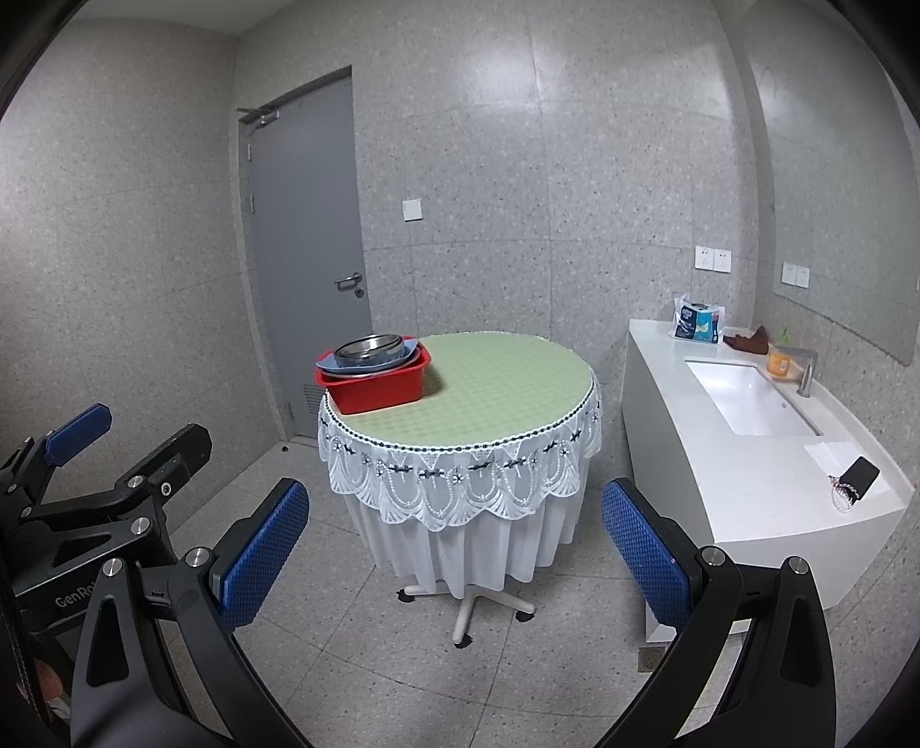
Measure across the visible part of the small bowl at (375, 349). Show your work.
Real size ≈ 13.9 cm
Edges: (334, 356), (404, 345)
Apparent size = √((404 − 334)² + (356 − 345)²) = 71 px
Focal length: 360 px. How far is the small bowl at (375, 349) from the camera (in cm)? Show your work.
Distance = focal length × real size / apparent size = 360 × 13.9 / 71 = 70.5 cm
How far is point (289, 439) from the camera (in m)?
2.320
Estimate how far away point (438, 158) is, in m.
1.297
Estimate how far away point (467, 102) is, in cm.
115.4
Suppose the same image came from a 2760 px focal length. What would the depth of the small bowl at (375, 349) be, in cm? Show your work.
Distance = focal length × real size / apparent size = 2760 × 13.9 / 71 = 540.3 cm
